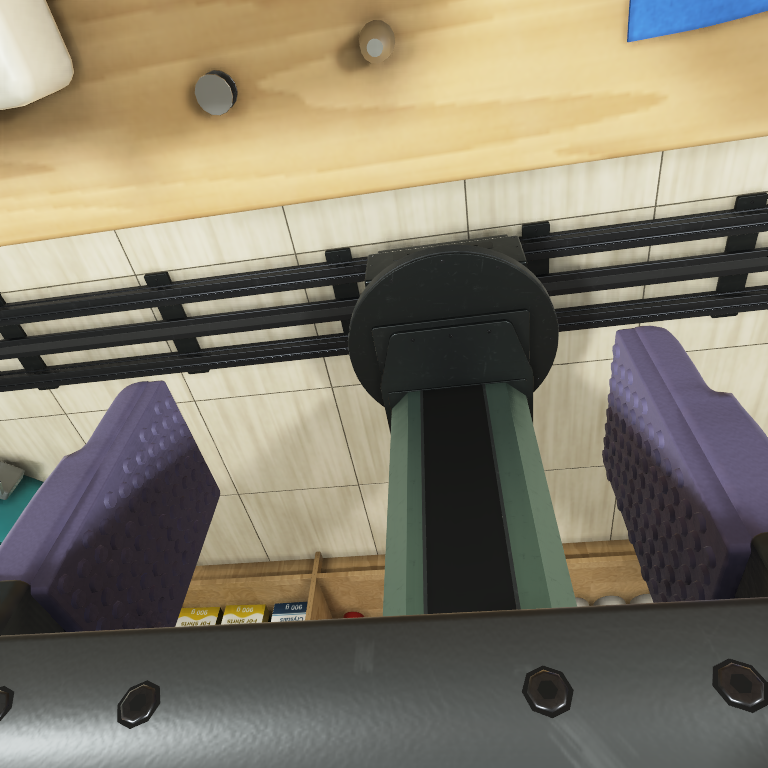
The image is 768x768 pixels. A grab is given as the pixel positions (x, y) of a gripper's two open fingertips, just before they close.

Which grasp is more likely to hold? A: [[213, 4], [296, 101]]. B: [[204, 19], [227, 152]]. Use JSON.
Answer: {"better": "B", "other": "misses"}

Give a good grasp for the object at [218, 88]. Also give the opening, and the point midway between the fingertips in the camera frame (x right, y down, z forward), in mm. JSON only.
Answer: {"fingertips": [[191, 54], [244, 125]], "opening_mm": 42, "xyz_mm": [-91, -160, 314]}

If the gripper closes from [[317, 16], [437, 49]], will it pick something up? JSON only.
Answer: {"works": true}

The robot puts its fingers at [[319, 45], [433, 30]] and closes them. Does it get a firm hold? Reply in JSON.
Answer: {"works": true}

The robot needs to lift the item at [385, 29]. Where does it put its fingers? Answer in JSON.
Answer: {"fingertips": [[342, 25], [410, 57]]}

